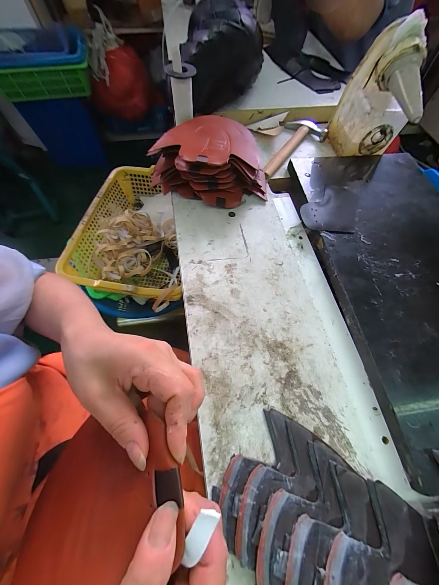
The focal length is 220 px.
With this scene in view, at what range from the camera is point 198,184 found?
1.373 feet

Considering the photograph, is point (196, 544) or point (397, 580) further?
point (397, 580)

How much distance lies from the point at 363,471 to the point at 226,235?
40.3 centimetres

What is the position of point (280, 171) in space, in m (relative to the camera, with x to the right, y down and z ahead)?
(0.146, -0.292, 0.522)

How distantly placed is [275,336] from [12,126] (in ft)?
7.598

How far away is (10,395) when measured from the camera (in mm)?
207

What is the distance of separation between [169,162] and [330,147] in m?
0.450

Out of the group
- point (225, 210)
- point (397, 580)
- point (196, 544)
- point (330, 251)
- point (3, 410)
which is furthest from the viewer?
point (225, 210)

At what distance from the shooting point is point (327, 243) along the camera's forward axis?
0.405 meters

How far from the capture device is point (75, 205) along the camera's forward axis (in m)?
1.391

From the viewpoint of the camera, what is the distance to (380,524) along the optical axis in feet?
0.821

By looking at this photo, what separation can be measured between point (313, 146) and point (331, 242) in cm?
36.0

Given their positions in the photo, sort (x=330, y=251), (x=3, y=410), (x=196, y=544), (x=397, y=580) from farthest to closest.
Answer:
1. (x=330, y=251)
2. (x=397, y=580)
3. (x=3, y=410)
4. (x=196, y=544)

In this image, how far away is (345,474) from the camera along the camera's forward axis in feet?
0.883

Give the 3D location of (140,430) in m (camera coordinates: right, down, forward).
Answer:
(-0.053, 0.092, 0.152)

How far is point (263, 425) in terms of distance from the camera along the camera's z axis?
0.303m

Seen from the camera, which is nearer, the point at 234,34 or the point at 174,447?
the point at 174,447

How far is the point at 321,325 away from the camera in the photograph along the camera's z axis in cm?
36.4

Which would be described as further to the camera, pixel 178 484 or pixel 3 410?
pixel 3 410

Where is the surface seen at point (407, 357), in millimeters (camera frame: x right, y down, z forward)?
(273, 94, 322)

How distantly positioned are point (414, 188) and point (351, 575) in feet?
2.118

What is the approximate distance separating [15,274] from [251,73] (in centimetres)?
68.0

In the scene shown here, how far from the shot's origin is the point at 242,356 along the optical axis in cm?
33.8
